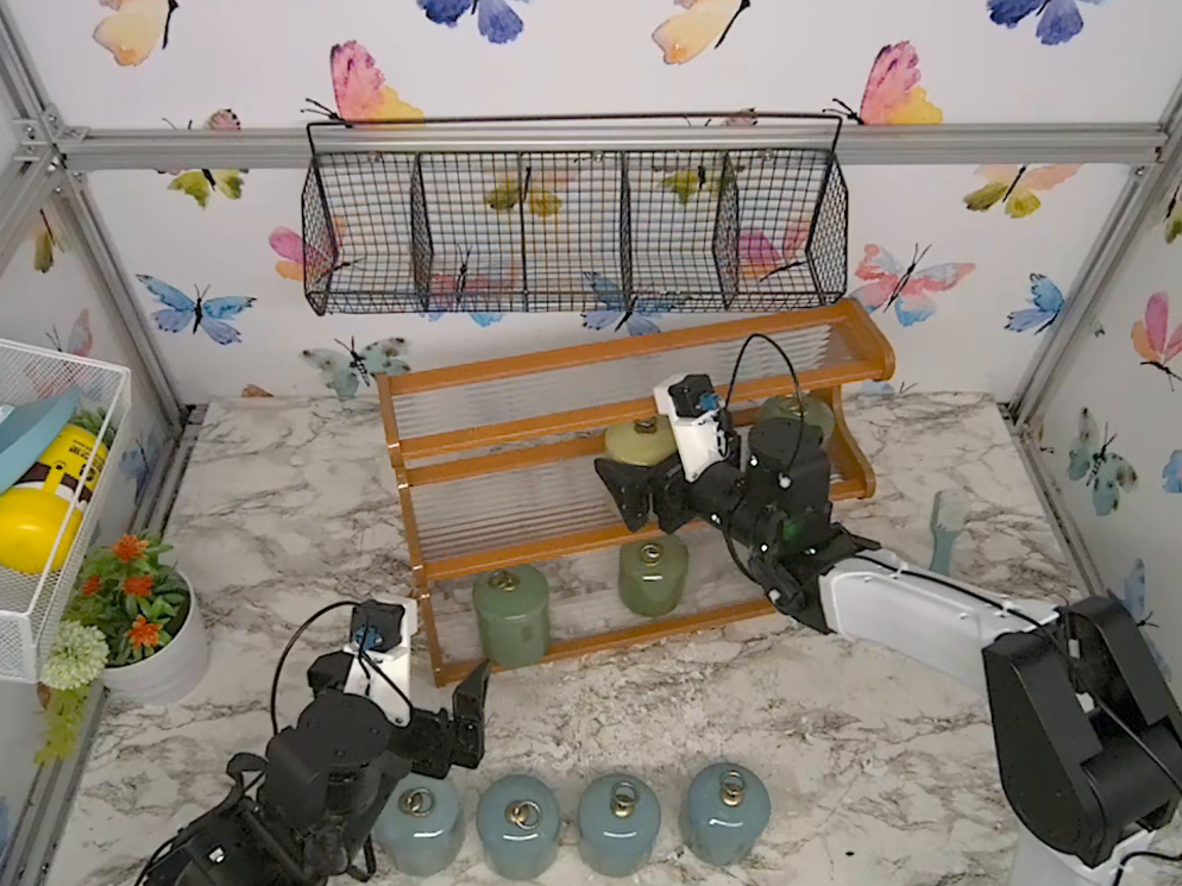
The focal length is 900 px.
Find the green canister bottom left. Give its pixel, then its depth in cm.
(511, 599), 92.3 cm
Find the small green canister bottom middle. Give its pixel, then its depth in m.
(652, 588), 0.978 m
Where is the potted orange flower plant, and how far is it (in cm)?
(134, 627), 86.7 cm
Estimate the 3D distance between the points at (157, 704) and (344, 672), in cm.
38.5
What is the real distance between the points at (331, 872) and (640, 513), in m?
0.41
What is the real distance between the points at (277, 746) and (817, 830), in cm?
56.9
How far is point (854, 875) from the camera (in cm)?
84.9
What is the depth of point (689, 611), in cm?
103.4
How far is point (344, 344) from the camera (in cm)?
119.1
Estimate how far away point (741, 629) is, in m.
1.02
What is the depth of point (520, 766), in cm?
92.0
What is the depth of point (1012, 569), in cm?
107.1
